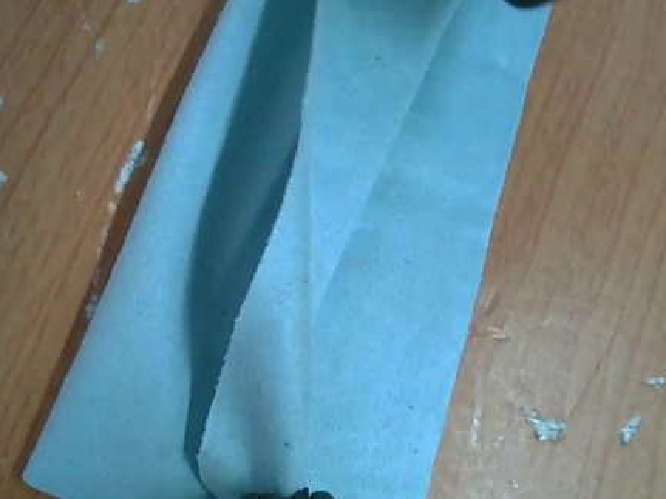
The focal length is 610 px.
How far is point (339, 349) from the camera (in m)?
0.108
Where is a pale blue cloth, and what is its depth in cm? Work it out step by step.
Position in the image: (274, 345)
Edges: (151, 177), (470, 312)
Span in the image = sqrt((470 - 151)**2 + (312 - 177)**2) = 346 px
Physical span ~ 6.3 cm
Depth = focal length * physical span / span in the image = 610 * 6.3 / 346 = 11.1 cm
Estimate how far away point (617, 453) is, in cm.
11.4
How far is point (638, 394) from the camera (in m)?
0.116
